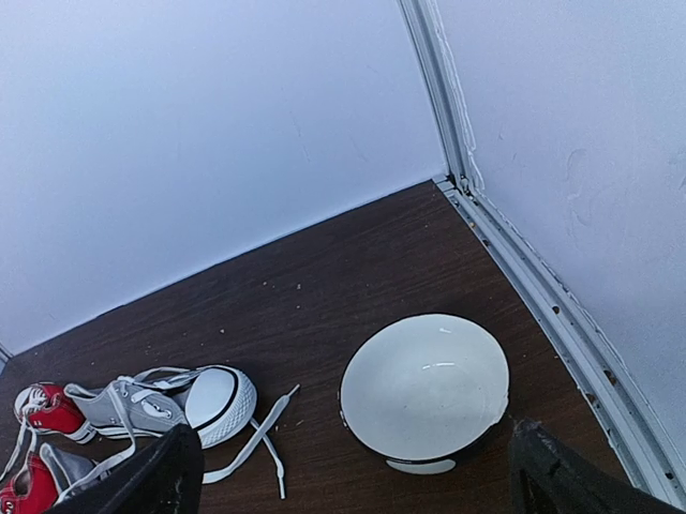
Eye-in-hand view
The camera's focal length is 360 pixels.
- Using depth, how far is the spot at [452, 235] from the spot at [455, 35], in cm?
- The distance is about 24.7 centimetres.
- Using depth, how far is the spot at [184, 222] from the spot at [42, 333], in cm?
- The distance is about 52.9 centimetres.
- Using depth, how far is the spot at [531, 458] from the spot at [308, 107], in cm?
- The distance is about 48.7 centimetres.
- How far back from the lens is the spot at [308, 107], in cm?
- Roughly 47.6 centimetres from the viewpoint.
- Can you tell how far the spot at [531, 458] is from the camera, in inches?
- Maybe 3.0 inches.
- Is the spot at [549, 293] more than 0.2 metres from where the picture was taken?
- yes
